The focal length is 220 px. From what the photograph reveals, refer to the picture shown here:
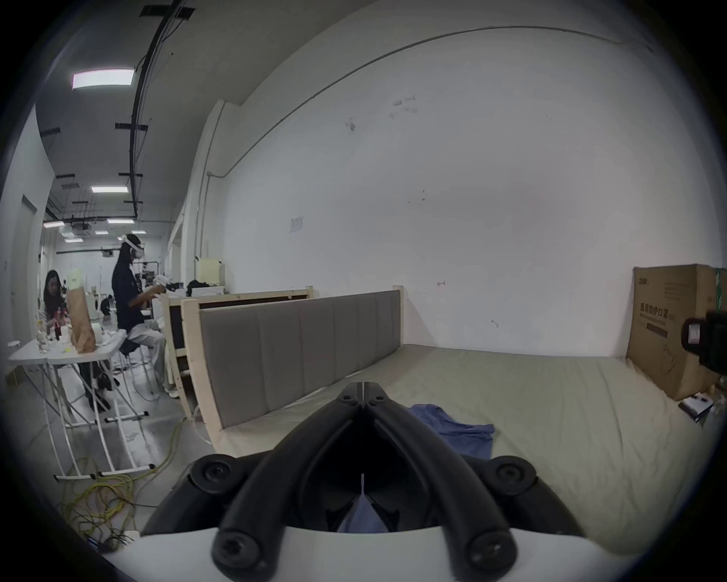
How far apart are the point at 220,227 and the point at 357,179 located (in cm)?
287.3

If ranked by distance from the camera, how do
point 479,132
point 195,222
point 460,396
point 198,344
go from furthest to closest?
point 195,222
point 479,132
point 460,396
point 198,344

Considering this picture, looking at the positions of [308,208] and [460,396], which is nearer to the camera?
[460,396]

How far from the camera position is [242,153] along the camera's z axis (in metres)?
2.582

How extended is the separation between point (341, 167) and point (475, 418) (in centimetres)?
186.3

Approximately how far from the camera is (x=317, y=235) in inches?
70.57

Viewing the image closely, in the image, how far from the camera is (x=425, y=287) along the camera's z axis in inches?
51.72

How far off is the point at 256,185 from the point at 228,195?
105.0cm

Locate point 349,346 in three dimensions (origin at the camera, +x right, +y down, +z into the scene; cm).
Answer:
(-6.5, 24.2, 93.3)

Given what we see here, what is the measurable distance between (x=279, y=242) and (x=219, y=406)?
1.889 m

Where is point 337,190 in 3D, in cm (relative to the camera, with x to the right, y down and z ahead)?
(-22.1, -83.3, 164.1)

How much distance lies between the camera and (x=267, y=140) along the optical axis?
7.372 ft

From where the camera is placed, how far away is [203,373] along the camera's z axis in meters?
0.454

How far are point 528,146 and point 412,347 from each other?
1.477m

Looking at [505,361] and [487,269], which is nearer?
[505,361]

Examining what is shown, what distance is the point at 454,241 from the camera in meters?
1.187

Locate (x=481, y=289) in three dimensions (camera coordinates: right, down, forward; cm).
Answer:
(67.9, -1.5, 112.3)

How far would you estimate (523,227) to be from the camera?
0.952m

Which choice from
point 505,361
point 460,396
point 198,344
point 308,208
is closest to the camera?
point 198,344

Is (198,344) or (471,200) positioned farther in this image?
(471,200)

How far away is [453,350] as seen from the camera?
3.752 feet

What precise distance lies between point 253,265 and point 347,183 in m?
1.612

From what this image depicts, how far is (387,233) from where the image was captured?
4.684 feet
